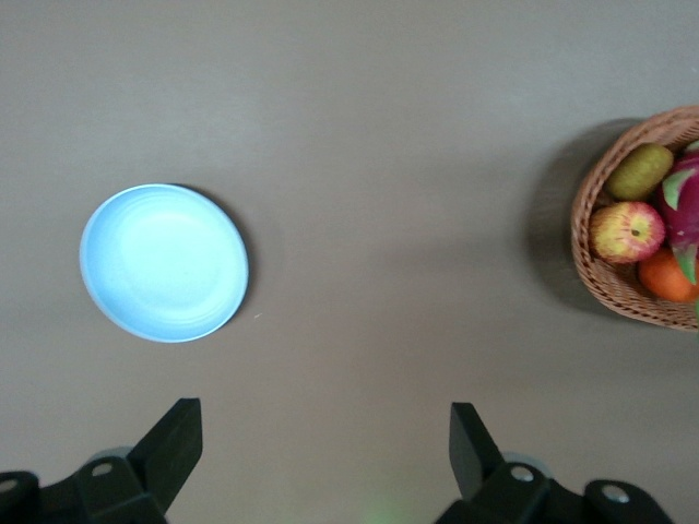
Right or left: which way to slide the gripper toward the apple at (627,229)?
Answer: right
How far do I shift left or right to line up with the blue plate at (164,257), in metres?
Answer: 0.225 metres left
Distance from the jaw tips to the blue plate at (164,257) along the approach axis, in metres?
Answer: approximately 0.365 metres
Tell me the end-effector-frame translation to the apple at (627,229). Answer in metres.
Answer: 0.306 metres right, 0.076 metres up, 0.297 metres forward
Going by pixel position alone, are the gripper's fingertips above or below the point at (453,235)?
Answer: below
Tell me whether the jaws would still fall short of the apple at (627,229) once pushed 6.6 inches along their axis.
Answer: yep
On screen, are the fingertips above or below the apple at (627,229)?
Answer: below
